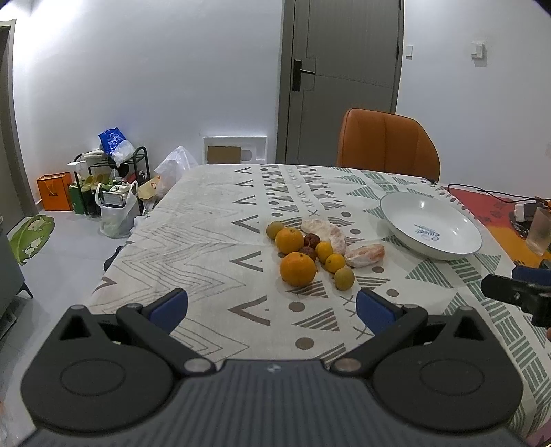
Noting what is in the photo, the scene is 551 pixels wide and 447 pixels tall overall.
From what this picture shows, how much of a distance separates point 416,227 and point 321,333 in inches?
11.79

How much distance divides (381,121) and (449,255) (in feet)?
2.479

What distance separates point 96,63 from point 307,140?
5.920 ft

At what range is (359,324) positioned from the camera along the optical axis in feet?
0.823

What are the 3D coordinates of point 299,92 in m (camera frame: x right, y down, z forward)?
(0.179, -0.954, 1.597)

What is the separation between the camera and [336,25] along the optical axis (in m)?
1.322

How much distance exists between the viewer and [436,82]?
1113 millimetres

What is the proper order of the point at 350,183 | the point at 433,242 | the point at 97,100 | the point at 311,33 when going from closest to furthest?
1. the point at 433,242
2. the point at 350,183
3. the point at 311,33
4. the point at 97,100

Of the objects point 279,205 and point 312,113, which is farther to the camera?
point 312,113

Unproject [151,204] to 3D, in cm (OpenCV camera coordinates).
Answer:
(-87.3, -17.7, 167.8)

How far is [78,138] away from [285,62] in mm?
1787

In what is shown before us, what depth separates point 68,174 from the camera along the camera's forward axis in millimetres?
1681

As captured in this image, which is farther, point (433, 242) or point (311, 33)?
point (311, 33)

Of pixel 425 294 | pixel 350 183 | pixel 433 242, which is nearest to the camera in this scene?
pixel 425 294

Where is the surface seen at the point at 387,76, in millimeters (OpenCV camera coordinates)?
(849, -1138, 1520)

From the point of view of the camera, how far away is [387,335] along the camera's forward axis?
72 millimetres

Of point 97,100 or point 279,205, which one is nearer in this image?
point 279,205

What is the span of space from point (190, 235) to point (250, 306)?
16.1cm

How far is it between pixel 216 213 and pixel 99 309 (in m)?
0.247

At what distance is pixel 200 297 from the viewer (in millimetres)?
270

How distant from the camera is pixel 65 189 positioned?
5.570ft

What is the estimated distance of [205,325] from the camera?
239mm

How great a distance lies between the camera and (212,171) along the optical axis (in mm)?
610
